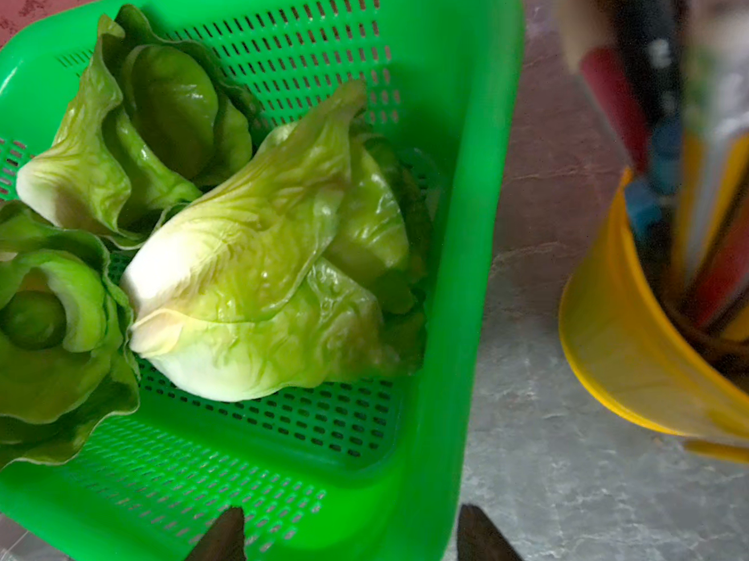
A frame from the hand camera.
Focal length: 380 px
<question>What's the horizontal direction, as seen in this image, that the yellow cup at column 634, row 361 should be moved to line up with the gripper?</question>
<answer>Left</answer>
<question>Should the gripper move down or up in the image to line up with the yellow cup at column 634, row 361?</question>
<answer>Up</answer>
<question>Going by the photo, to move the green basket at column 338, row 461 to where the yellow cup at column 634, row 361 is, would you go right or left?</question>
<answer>Right</answer>
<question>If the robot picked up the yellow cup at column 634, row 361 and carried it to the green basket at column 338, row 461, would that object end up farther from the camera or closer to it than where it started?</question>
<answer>Farther</answer>
